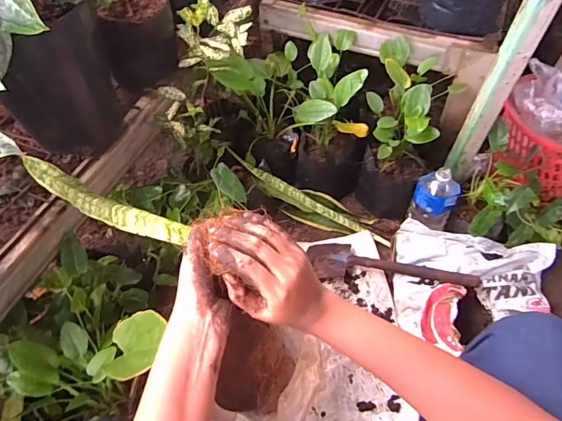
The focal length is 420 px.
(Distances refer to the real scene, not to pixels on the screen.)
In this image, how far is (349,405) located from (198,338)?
1.917ft

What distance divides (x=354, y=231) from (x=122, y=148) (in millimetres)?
578

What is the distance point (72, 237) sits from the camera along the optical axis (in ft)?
2.43

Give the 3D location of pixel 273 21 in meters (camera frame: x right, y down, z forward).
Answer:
(-0.021, -0.508, 1.135)

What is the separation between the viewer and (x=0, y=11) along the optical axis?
460 millimetres

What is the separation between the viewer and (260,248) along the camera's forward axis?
395 millimetres

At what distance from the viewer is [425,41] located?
1009 mm

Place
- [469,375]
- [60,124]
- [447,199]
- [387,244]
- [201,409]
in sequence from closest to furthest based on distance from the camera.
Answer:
1. [201,409]
2. [469,375]
3. [60,124]
4. [447,199]
5. [387,244]

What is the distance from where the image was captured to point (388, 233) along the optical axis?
3.491ft

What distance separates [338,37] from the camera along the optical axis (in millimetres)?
1066

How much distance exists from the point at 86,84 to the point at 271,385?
623 millimetres

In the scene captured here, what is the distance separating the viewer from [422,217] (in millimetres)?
983

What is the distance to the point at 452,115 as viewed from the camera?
43.21 inches

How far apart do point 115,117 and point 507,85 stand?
742 millimetres

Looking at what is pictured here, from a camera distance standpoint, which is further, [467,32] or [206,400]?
[467,32]

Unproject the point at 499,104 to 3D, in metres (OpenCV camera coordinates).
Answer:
(0.430, -0.209, 0.833)

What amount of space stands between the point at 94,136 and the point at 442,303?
0.76m

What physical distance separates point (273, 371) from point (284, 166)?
0.53 m

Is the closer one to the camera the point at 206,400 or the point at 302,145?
the point at 206,400

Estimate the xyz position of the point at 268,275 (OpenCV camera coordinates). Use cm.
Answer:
(-1.1, 6.0, 39.1)

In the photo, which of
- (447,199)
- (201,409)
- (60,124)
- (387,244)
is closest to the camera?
(201,409)

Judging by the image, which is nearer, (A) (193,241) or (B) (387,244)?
(A) (193,241)

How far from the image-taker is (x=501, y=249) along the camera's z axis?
980mm
